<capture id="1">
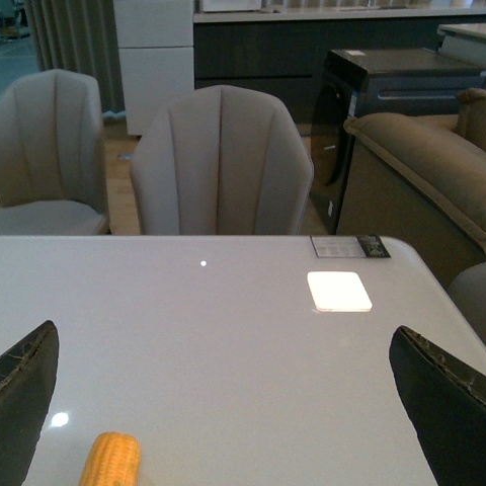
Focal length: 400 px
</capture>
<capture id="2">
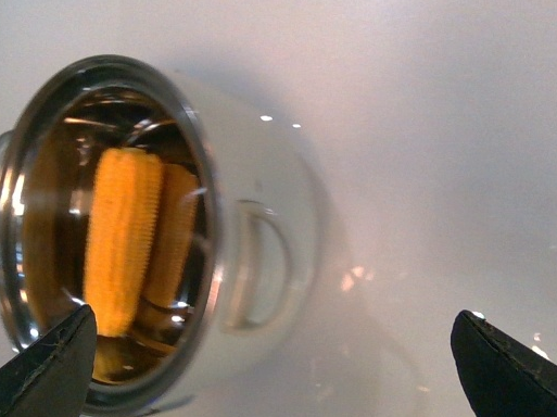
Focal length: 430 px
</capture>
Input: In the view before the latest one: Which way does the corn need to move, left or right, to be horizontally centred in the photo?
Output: right
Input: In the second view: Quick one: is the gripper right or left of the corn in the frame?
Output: right
